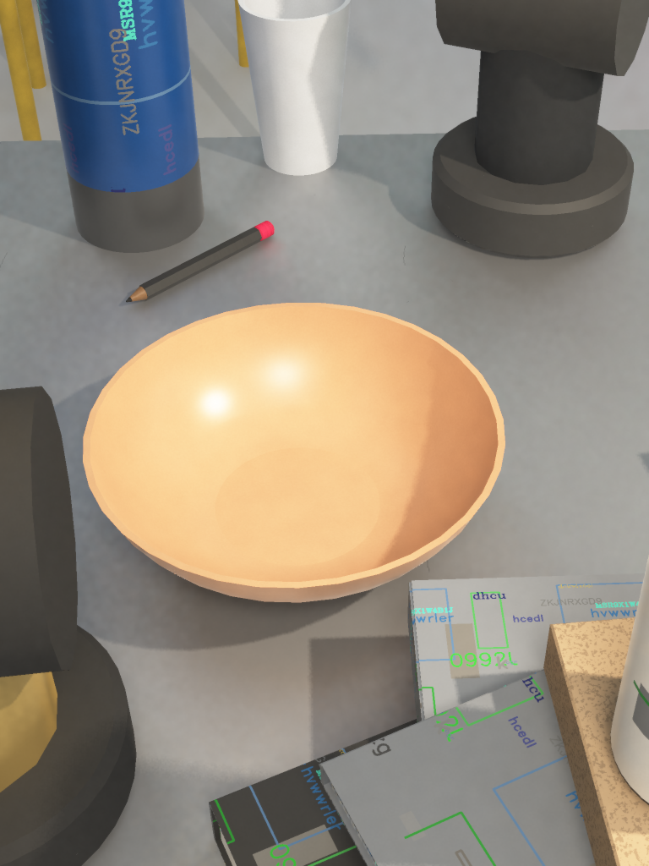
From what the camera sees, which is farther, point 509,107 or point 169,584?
point 509,107

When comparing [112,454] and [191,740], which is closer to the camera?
[191,740]

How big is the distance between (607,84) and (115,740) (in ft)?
6.778

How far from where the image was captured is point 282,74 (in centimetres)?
74.9

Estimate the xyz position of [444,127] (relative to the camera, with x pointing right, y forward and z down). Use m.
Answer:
(0.203, 2.205, -0.519)

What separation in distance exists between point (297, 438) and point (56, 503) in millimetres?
219

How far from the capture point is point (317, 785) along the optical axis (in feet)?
1.488

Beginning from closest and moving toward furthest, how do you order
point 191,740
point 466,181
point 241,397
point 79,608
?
1. point 191,740
2. point 79,608
3. point 241,397
4. point 466,181

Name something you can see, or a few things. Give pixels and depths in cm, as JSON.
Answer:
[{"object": "pencil", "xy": [202, 261], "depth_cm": 72.0}]

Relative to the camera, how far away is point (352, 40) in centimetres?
245.6

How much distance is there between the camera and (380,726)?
0.500 meters

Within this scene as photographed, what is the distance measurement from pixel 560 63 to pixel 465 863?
433 mm

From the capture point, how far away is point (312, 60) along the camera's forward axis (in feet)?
2.436

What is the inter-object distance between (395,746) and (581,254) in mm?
387

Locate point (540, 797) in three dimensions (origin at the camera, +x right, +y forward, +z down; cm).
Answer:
(6.8, 40.9, 11.5)

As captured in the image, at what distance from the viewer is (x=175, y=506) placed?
57.7cm

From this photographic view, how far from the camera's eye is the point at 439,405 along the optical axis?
59.5cm

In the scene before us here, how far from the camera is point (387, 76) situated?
234.5 cm
